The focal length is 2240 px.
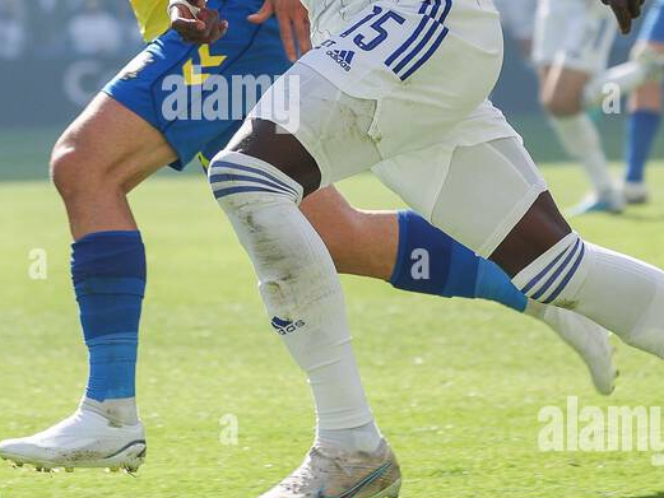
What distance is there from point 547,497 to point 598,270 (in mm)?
903

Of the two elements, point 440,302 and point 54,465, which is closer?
point 54,465

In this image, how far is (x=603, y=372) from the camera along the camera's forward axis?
6.94 m

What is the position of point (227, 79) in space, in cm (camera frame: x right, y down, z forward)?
(-30, -48, 636)

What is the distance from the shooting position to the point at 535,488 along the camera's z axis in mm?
6022

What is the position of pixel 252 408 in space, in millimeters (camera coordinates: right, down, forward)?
(-257, 517, 7315)

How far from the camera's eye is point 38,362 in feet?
27.2

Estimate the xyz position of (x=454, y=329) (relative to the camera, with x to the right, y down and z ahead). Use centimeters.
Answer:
(49, 32, 912)

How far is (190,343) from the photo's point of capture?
8.82m

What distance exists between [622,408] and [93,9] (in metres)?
18.2

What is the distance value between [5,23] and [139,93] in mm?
19070

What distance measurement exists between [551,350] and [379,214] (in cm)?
196

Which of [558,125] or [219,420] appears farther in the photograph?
[558,125]

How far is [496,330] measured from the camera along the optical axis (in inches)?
358

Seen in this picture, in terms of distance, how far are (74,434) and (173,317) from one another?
3.58 meters

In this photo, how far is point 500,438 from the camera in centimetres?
676

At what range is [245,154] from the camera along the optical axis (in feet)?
17.0

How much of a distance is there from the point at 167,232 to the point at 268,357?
4889mm

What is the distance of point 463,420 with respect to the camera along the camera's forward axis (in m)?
7.05

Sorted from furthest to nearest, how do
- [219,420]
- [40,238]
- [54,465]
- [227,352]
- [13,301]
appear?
[40,238], [13,301], [227,352], [219,420], [54,465]

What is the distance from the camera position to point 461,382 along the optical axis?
7.76 metres

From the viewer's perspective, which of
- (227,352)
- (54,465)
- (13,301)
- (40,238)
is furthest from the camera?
(40,238)
